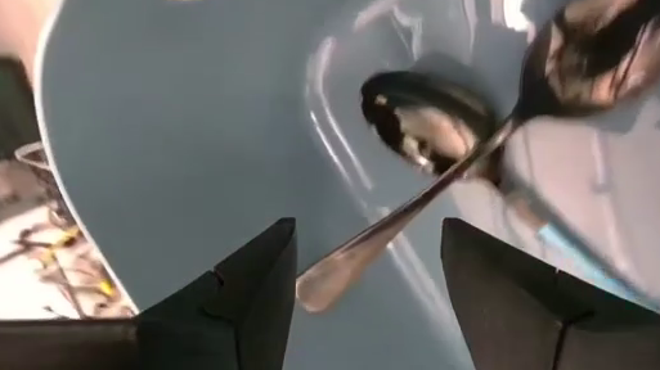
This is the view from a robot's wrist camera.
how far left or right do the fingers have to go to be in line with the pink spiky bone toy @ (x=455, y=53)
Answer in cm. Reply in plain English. This photo doesn't show any pink spiky bone toy.
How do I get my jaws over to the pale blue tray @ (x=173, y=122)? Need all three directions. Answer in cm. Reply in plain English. Travel 6.2 centimeters to the left, 2.2 centimeters up and 3.7 centimeters forward.
